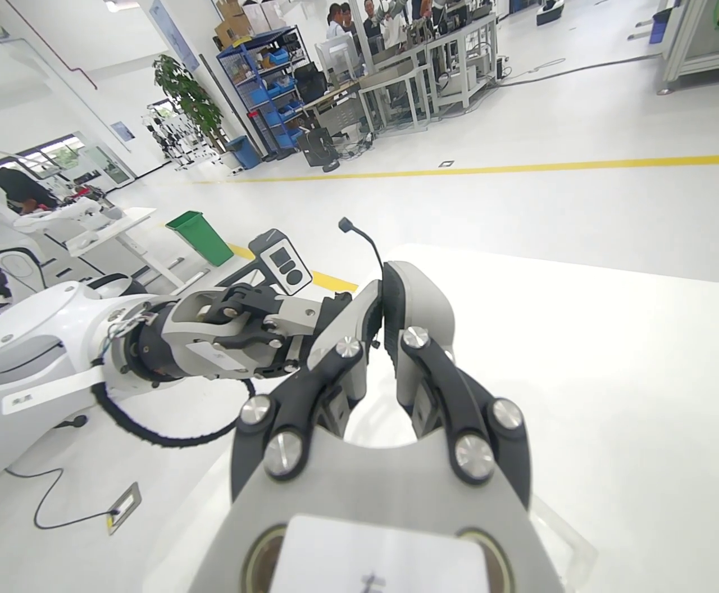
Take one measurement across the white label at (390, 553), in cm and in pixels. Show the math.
Physical size: about 3.4 cm
Edges: (280, 553), (482, 553)
Apparent size = 482 - 280 = 202 px
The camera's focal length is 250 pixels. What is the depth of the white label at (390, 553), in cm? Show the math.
Depth = focal length * physical size / apparent size = 250 * 3.4 / 202 = 4.2 cm
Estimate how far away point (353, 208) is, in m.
2.391
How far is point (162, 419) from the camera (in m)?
1.330
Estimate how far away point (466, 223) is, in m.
1.680
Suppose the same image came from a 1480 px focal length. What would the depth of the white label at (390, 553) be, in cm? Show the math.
Depth = focal length * physical size / apparent size = 1480 * 3.4 / 202 = 24.9 cm
